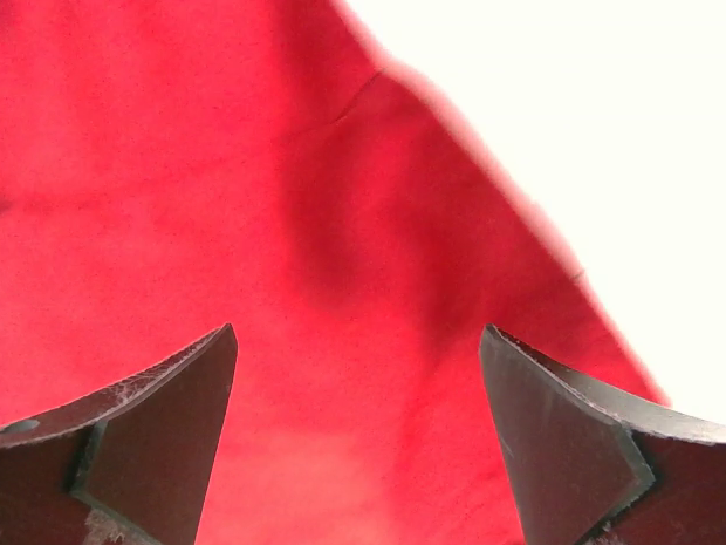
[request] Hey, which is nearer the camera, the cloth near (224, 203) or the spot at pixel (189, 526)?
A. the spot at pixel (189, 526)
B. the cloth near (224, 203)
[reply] A
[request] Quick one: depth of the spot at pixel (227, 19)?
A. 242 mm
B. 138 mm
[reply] B
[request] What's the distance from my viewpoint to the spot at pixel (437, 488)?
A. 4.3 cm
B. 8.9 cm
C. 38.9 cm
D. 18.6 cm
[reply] D
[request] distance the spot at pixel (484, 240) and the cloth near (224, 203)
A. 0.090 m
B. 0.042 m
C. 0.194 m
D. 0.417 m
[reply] A
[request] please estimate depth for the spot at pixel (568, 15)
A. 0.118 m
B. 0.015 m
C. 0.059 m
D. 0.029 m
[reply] A
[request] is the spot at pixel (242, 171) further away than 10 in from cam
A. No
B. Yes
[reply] A
